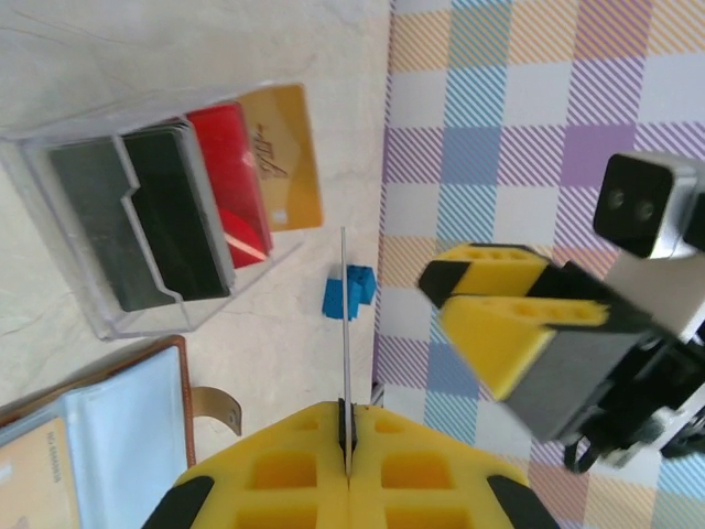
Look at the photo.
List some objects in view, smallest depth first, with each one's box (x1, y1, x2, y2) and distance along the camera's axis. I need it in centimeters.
- gold card: [0, 418, 79, 529], 18.6 cm
- clear plastic card holder: [0, 85, 303, 339], 19.4 cm
- black card: [123, 121, 230, 301], 20.4 cm
- red card: [187, 104, 272, 268], 21.2 cm
- gold card: [238, 85, 323, 231], 23.8 cm
- brown leather wallet: [0, 335, 241, 466], 28.7 cm
- blue plastic piece: [323, 279, 362, 321], 48.6 cm
- blue plastic piece: [348, 266, 377, 305], 52.8 cm
- checkered cloth: [376, 0, 705, 529], 65.3 cm

